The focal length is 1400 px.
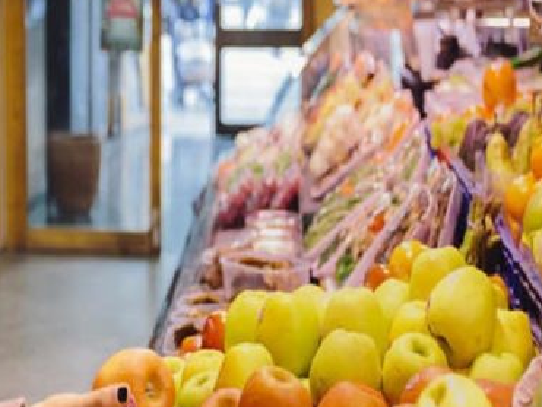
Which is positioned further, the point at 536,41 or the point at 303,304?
the point at 536,41

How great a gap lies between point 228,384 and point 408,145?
1.96m

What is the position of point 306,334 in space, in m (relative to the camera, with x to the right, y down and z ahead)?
(0.05, 0.19, 2.06)

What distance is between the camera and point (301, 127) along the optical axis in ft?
18.0

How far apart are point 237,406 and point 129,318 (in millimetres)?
4902

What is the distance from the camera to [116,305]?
22.9 feet

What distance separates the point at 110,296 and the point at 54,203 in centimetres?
166

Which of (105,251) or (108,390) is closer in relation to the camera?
(108,390)

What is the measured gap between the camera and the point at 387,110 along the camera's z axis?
4.52m

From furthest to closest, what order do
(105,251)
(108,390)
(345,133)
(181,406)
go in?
(105,251), (345,133), (181,406), (108,390)

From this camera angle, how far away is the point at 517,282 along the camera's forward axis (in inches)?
90.6

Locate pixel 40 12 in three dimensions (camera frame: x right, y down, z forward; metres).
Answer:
(-1.43, -1.18, 8.55)

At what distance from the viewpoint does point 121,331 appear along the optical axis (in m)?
6.43

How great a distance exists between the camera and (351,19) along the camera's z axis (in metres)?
6.13

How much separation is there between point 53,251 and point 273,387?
6743mm

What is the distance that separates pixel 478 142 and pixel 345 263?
44 centimetres

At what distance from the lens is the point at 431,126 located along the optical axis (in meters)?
3.84

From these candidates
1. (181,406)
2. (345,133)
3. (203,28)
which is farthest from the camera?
(203,28)

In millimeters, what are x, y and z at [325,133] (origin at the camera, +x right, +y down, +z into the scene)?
(186, -242, 4832)

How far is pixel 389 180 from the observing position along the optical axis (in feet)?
12.3

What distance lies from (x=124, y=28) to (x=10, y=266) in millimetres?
1616

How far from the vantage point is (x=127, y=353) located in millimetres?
1645

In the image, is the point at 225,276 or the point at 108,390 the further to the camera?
the point at 225,276
